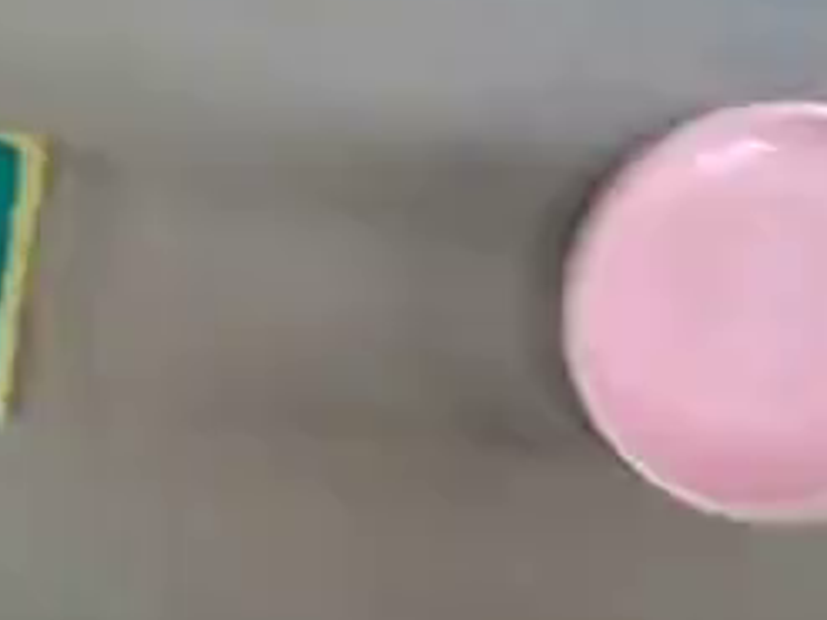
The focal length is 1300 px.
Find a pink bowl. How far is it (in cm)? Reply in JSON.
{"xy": [788, 276], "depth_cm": 44.5}
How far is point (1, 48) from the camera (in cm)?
44.8
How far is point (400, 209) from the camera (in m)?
0.456
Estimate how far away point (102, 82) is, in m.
0.450
